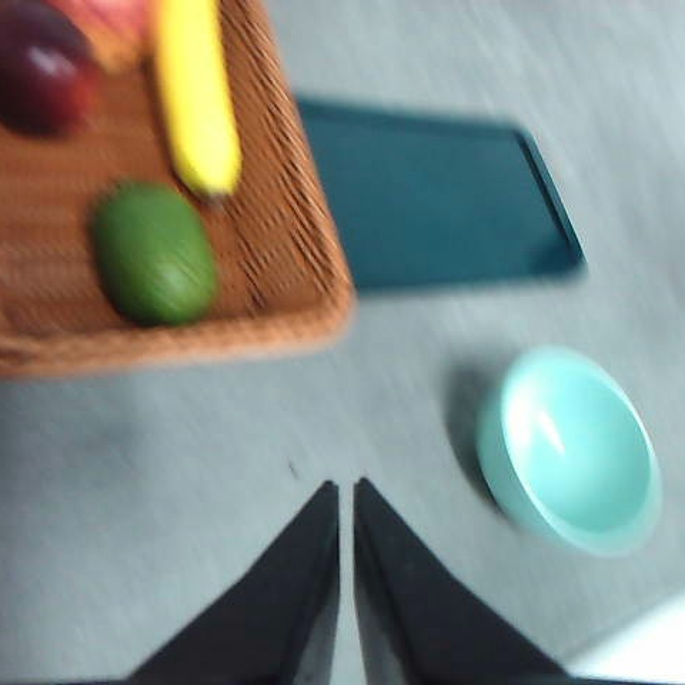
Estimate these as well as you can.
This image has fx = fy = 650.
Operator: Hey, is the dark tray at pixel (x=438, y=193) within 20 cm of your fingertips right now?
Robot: Nope.
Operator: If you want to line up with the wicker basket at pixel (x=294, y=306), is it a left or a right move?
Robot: Left.
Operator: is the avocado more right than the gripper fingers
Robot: Nope.
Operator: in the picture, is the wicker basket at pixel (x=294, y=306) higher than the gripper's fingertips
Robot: Yep.
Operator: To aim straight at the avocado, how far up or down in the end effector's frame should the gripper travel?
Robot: Up 0.4 cm.
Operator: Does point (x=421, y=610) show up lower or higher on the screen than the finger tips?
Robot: Lower.
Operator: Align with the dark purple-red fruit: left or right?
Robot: Left.
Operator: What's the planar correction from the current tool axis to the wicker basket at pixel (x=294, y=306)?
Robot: Left 3.1 cm; down 3.6 cm.
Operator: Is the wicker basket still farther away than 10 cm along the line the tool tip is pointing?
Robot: Yep.
